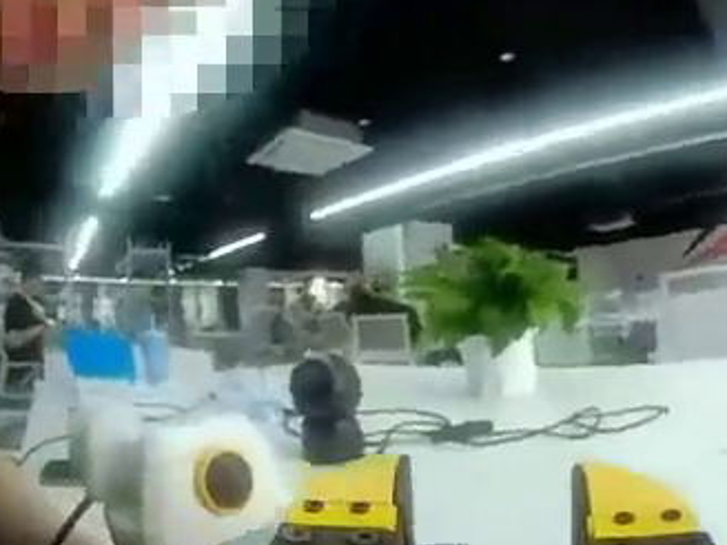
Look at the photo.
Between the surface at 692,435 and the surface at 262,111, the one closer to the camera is the surface at 692,435.
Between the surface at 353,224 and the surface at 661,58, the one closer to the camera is the surface at 661,58.
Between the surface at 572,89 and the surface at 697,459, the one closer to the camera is the surface at 697,459.
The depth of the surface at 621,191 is 442 centimeters.
